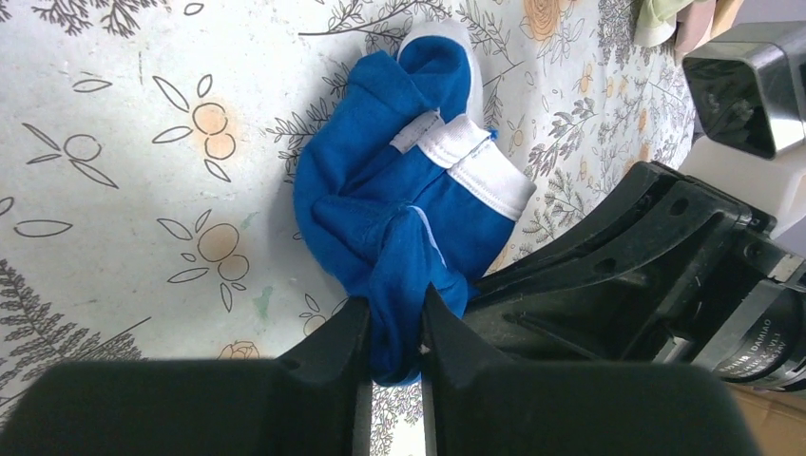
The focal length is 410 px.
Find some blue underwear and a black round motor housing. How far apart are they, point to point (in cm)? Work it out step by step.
Blue underwear: pixel (380, 218), depth ≈ 12.8 cm
Black round motor housing: pixel (763, 345), depth ≈ 15.8 cm
Gap in the image plane ≈ 15.5 cm
Depth gap = 15.8 - 12.8 = 3.0 cm
Distance = sqrt(gap in the image plane^2 + depth gap^2) = sqrt(15.5^2 + 3.0^2) = 15.8 cm
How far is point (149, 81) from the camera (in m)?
0.10
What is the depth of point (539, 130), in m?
0.25
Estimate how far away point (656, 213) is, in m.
0.16
